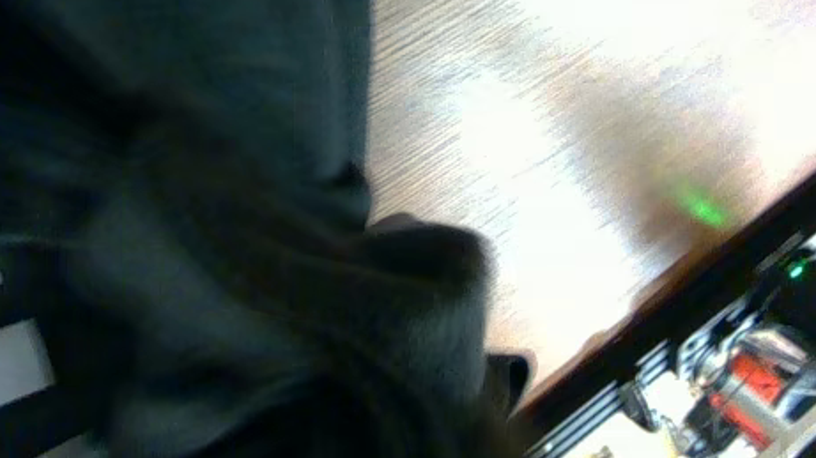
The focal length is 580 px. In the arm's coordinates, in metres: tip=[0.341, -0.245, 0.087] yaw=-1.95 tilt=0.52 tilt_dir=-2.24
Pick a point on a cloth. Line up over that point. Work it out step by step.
Cloth: at (105, 53)
Spot straight below the gripper: (260, 152)
Error right in the picture ≈ -0.030 m
Error up in the picture ≈ 0.031 m
Picture right, in the arm's axes = (cos(yaw), sin(yaw)) = (cos(-1.95), sin(-1.95)) = (-0.370, -0.929)
Picture up, in the arm's axes = (-sin(yaw), cos(yaw)) = (0.929, -0.370)
Move = error right × picture right + error up × picture up = -0.030 × (-0.370, -0.929) + 0.031 × (0.929, -0.370) = (0.040, 0.016) m
Goal = tip + move = (0.341, -0.245) + (0.040, 0.016) = (0.381, -0.229) m
Distance to move = √(0.040² + 0.016²) = 0.043 m
Lined up to begin with (within 0.02 m)? 0.043 ≥ 0.02, so no
